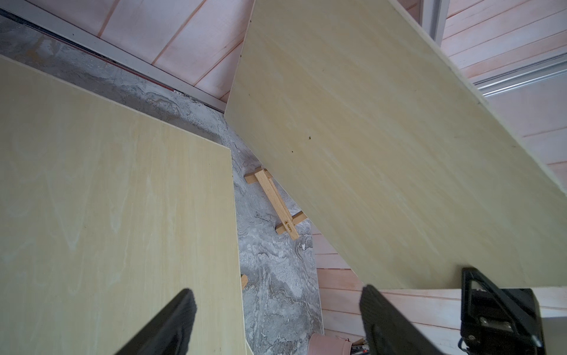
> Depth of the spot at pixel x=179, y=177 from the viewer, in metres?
0.28 metres
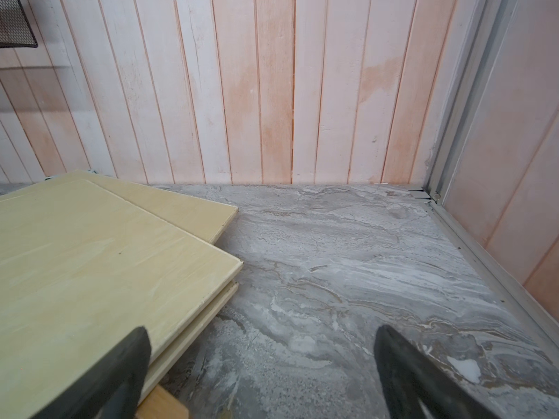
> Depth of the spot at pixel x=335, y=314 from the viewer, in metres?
0.24 metres
